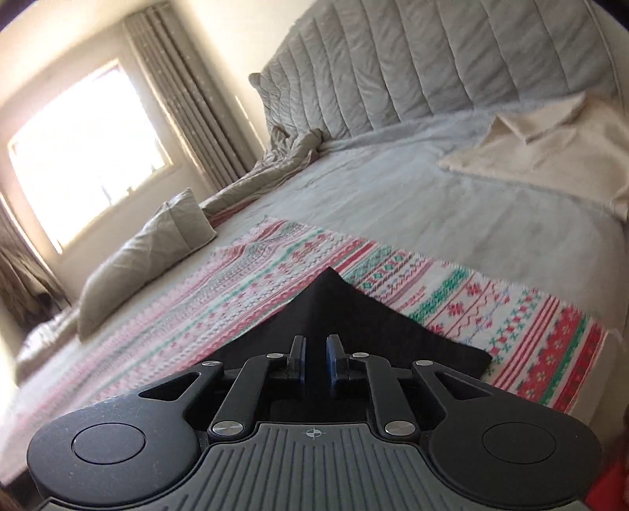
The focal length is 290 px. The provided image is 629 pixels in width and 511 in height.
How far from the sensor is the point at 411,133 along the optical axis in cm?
75.7

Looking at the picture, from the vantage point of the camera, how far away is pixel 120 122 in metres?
1.932

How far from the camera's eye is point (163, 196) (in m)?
2.219

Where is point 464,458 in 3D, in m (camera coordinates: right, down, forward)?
(0.030, 0.038, 0.045)

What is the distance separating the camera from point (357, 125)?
0.966 metres

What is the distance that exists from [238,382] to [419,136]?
0.824 m

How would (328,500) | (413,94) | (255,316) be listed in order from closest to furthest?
1. (328,500)
2. (255,316)
3. (413,94)

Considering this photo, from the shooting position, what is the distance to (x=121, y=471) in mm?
38

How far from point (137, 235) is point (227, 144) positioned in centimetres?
165.8

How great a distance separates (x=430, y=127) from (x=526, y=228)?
569 mm

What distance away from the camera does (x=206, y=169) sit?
221.0 cm

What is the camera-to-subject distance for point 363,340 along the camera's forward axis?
242 millimetres

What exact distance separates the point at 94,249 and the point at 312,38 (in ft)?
7.529

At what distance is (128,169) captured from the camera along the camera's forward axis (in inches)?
82.28

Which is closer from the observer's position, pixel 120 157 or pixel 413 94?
pixel 413 94

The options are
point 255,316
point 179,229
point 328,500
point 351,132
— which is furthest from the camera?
point 351,132

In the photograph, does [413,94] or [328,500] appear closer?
[328,500]

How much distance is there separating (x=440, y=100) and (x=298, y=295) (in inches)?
25.93

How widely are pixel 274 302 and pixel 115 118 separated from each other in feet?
8.896

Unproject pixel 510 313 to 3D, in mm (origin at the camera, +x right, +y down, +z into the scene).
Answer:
(150, 32, 188)

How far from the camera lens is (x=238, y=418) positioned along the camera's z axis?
61 millimetres

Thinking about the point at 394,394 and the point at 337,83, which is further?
the point at 337,83

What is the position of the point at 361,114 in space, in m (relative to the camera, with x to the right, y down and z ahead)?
(0.159, -0.552, 0.920)
